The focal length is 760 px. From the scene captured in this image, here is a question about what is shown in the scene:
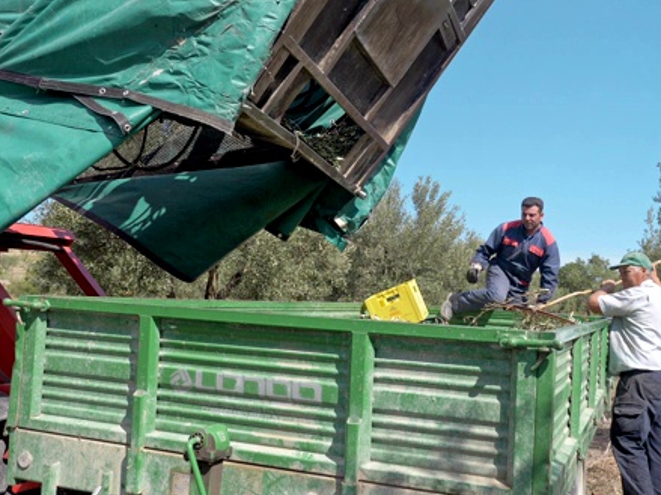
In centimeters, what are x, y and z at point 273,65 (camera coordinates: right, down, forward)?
(-32, -102, 426)

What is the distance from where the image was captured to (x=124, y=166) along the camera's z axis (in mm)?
6327

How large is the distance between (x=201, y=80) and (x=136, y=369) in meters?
1.46

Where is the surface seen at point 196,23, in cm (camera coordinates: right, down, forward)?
(-68, -115, 393)

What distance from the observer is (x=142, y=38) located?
13.0 feet

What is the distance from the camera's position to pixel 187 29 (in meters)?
3.95

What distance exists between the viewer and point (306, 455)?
3.17 meters

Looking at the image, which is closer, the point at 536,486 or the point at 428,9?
the point at 536,486

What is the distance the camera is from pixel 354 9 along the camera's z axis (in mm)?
4560

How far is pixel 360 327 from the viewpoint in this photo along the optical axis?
10.0ft

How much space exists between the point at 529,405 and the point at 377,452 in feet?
2.14

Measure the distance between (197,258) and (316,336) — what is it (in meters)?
3.02

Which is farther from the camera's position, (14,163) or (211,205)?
(211,205)

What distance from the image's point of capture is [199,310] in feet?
11.0

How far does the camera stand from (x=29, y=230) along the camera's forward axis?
19.1 ft

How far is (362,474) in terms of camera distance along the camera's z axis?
3.05 metres

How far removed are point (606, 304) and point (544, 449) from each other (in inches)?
114

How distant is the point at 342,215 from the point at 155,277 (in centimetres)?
814

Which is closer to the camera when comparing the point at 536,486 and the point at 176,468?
the point at 536,486

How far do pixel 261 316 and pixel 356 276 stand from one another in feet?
59.4

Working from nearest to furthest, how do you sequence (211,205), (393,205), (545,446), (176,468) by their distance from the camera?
(545,446) → (176,468) → (211,205) → (393,205)

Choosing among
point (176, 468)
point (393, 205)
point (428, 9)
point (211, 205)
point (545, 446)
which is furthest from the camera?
point (393, 205)

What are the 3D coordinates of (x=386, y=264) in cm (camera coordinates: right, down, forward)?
(163, 48, 2220)
